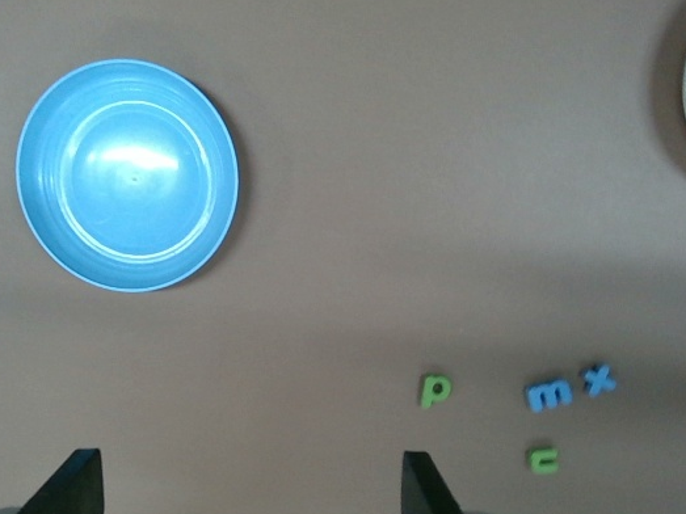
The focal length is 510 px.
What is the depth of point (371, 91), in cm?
43.8
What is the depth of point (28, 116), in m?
0.434
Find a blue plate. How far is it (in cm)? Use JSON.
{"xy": [129, 167], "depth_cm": 45.6}
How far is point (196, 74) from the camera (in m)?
0.446
